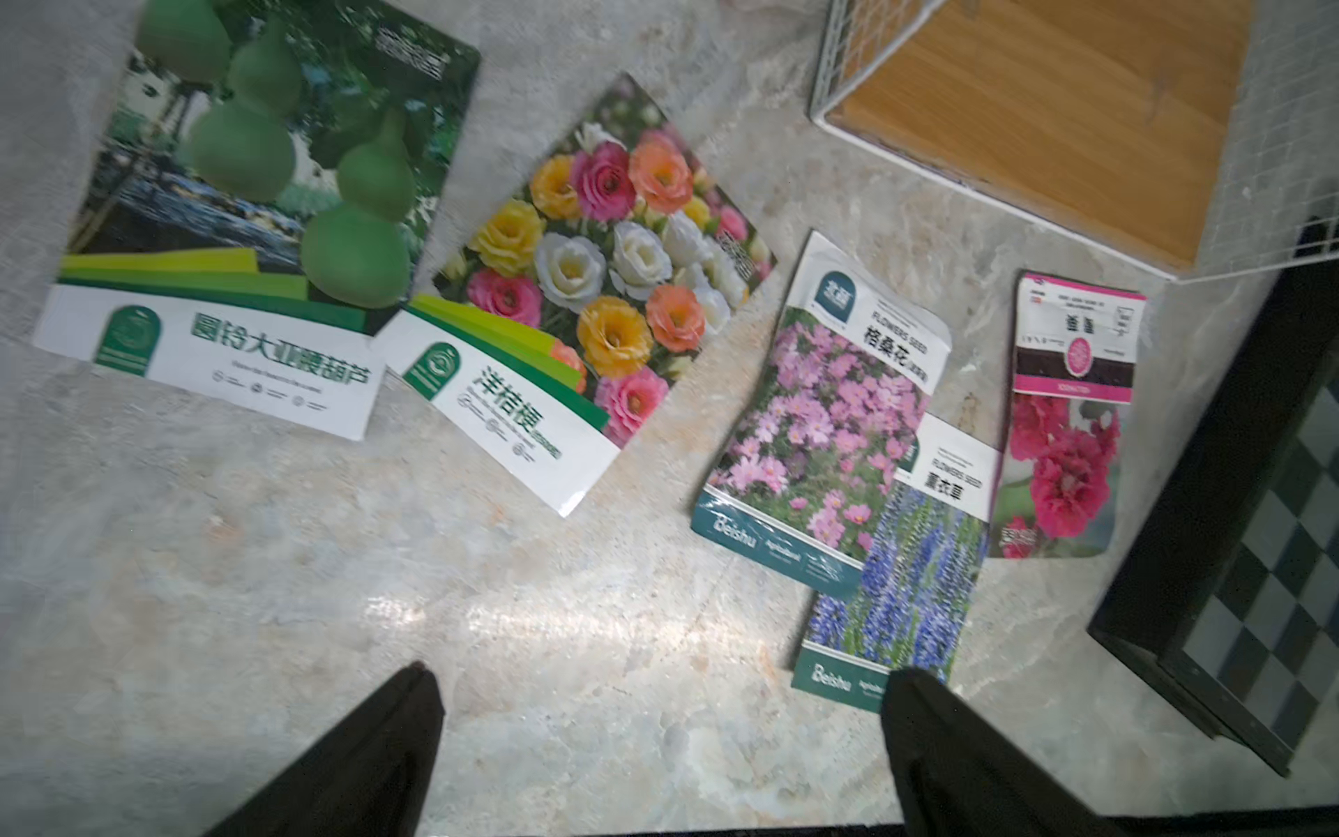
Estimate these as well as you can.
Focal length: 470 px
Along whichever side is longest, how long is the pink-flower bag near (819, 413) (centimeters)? Approx. 16.6 centimetres
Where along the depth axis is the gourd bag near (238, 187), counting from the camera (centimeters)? Approx. 19.8 centimetres
